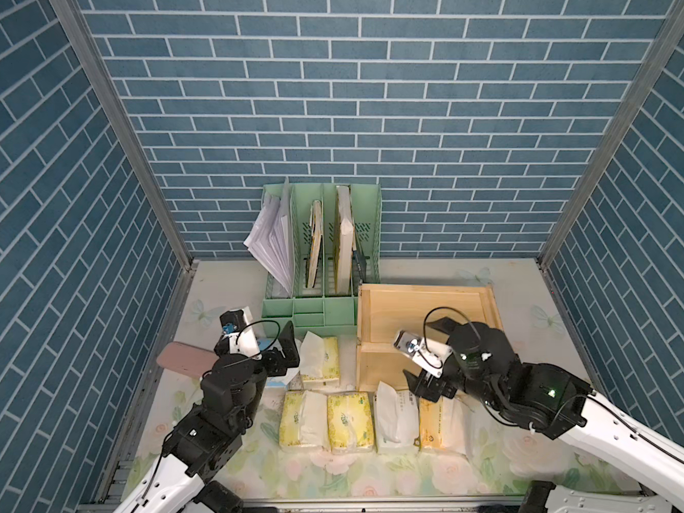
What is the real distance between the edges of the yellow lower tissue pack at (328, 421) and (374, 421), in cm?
10.3
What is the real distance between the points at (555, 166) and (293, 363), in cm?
87.3
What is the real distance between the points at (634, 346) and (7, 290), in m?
1.267
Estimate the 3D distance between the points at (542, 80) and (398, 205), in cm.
45.2
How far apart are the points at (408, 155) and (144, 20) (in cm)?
64.1
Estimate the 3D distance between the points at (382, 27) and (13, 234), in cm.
78.2
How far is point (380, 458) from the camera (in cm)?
84.1
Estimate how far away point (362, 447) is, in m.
0.825
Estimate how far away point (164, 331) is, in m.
1.116
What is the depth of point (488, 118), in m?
0.916
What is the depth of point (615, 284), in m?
0.953
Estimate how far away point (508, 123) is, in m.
0.928
